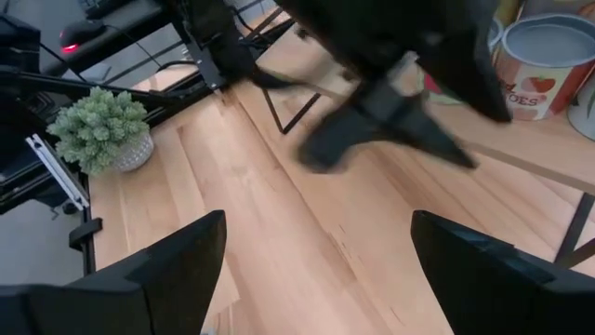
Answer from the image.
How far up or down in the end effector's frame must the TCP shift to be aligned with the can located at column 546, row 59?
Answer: Up: 54 millimeters.
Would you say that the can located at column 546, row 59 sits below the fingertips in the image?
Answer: No.
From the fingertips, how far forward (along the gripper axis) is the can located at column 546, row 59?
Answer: Approximately 141 millimeters.
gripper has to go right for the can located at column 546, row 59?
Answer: Yes.
